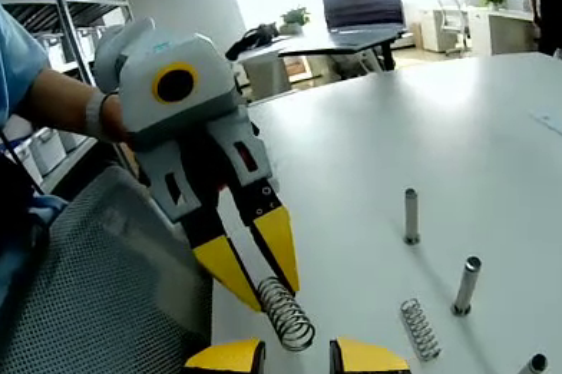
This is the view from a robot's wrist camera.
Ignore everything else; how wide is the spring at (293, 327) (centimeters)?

1.7 cm.

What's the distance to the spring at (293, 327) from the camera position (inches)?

5.1 in.

